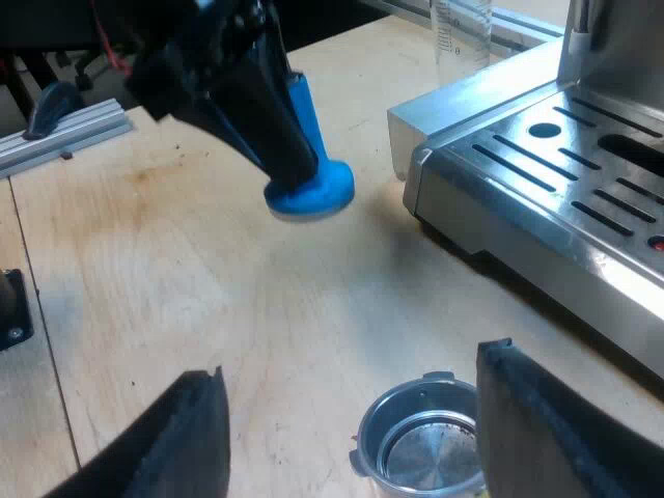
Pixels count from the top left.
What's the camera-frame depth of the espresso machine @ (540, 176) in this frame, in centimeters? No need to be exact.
Somewhere near 35 centimeters.

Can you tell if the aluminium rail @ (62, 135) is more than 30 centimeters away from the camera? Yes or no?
yes

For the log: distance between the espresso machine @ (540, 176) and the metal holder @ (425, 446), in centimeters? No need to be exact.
16 centimeters or so.

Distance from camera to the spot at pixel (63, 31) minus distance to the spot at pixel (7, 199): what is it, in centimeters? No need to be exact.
Depth difference is 49 centimeters.

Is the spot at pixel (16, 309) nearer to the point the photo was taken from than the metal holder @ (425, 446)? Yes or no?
no

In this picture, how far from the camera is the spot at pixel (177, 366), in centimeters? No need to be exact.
That's 36 centimeters.

